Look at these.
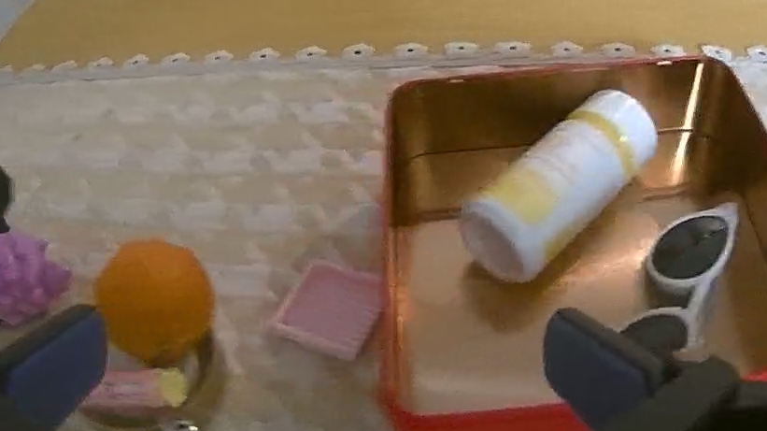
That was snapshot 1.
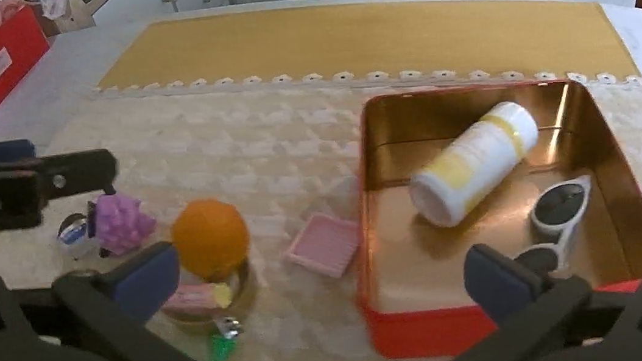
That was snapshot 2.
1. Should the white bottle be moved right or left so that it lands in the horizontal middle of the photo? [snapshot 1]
Left
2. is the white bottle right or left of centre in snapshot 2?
Right
